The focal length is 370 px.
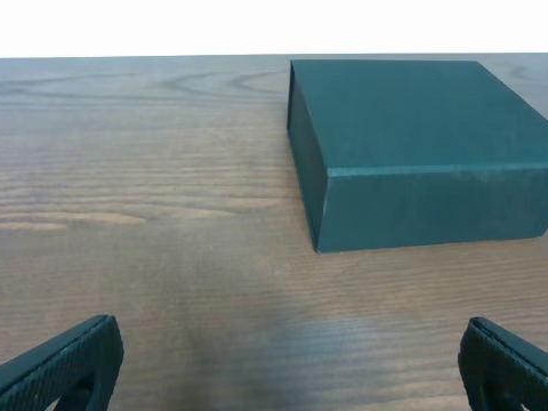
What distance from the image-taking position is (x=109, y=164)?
14.40 inches

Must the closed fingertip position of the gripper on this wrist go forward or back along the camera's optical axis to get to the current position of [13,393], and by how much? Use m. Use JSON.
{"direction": "back", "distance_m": 0.032}

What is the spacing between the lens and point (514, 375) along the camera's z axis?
71 millimetres

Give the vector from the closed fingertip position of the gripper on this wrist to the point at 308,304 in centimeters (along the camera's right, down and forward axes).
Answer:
(2.2, 3.6, 16.5)

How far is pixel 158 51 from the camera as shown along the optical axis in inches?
22.87

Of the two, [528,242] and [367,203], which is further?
[528,242]

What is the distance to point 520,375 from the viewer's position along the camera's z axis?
0.226ft

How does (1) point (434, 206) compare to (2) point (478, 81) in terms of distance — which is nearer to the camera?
(1) point (434, 206)

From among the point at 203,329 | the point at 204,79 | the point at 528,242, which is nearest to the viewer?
the point at 203,329

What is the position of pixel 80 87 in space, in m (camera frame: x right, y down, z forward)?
(-0.246, -0.150, 0.478)

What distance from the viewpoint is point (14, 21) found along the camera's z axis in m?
0.527

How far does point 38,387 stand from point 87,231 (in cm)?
25.8

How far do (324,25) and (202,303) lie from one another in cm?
50.6

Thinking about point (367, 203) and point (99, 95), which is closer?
point (367, 203)

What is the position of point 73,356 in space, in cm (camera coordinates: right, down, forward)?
(-4.1, 3.1, 7.8)

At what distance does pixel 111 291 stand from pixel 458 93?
0.327m

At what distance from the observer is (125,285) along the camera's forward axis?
26.7cm

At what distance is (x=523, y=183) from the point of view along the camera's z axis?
0.262 meters

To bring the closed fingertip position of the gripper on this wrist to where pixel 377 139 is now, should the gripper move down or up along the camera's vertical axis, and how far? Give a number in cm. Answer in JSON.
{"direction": "up", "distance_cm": 8.2}

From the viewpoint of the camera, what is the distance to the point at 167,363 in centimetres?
22.8

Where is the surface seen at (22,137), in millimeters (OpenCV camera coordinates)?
(-263, -71, 394)

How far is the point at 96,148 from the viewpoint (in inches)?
15.11

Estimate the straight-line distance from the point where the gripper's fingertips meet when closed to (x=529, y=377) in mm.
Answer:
53

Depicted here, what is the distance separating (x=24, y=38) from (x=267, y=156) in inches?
16.96

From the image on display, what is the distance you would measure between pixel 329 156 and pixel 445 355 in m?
0.151

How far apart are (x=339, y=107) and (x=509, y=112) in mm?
146

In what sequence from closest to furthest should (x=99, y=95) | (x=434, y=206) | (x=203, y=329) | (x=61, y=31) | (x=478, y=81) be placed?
(x=203, y=329)
(x=434, y=206)
(x=478, y=81)
(x=99, y=95)
(x=61, y=31)
